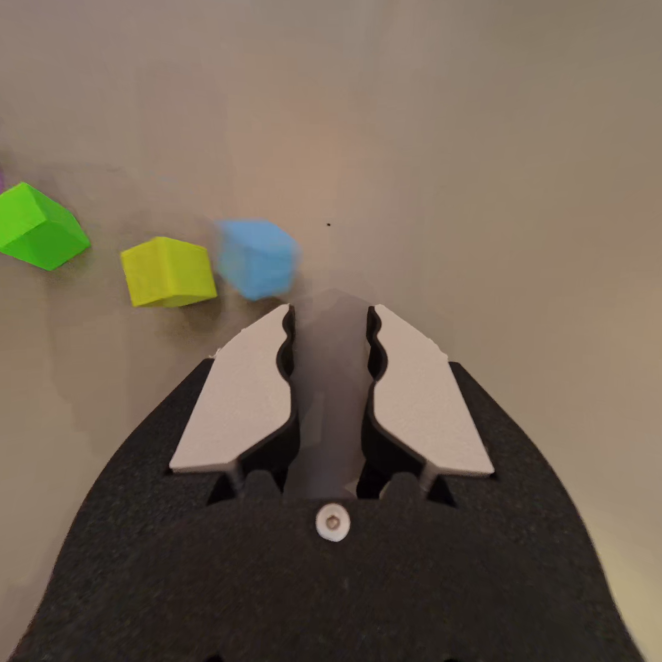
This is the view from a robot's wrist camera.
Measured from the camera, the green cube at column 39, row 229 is 131 mm away.
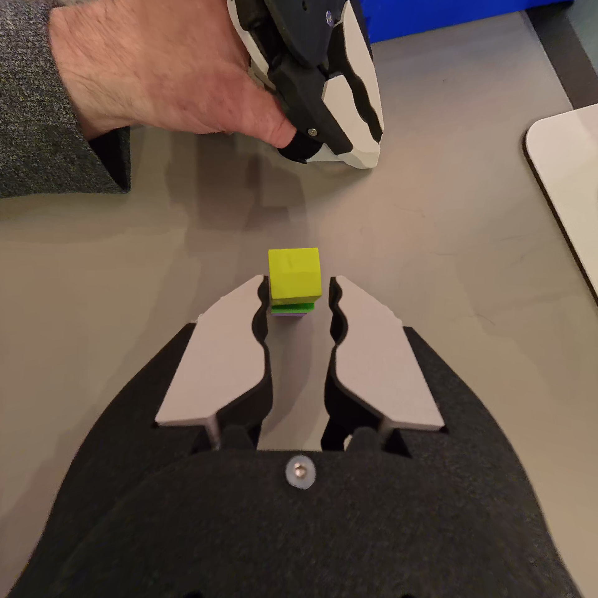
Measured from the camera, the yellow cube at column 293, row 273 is 125 mm away.
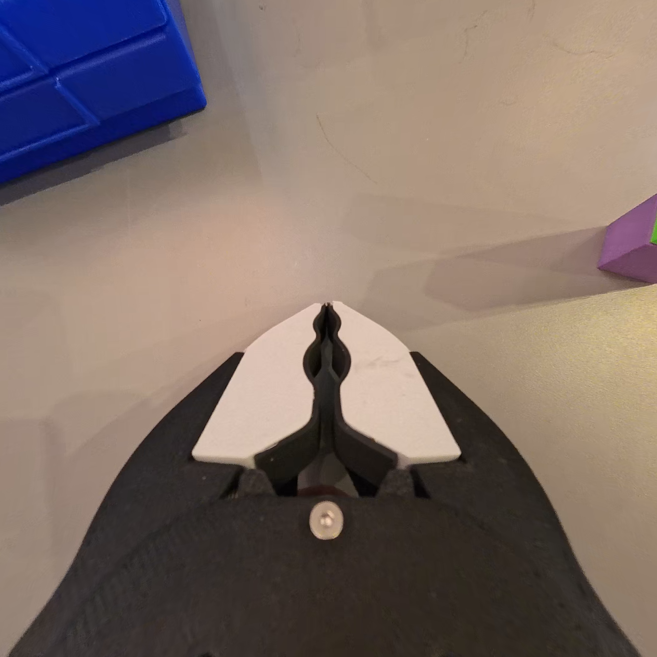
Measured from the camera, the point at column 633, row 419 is 123 mm away.
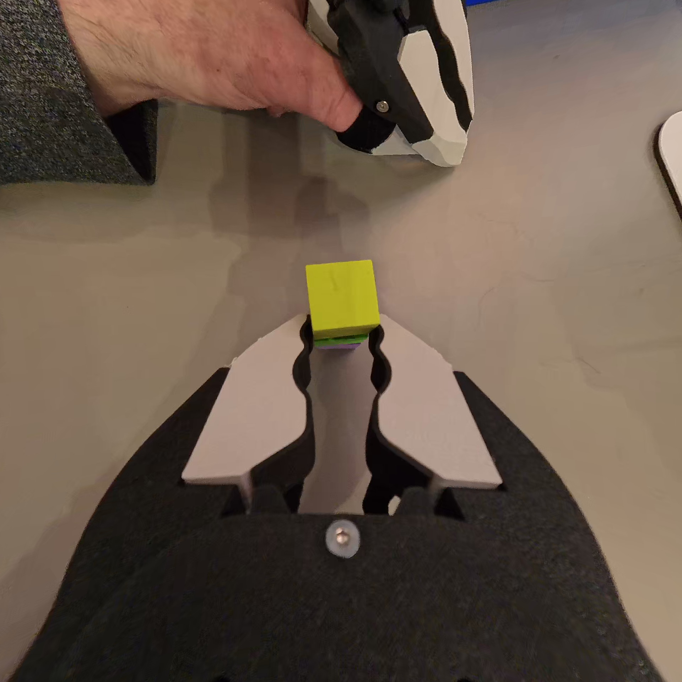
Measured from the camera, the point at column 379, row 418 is 76 mm away.
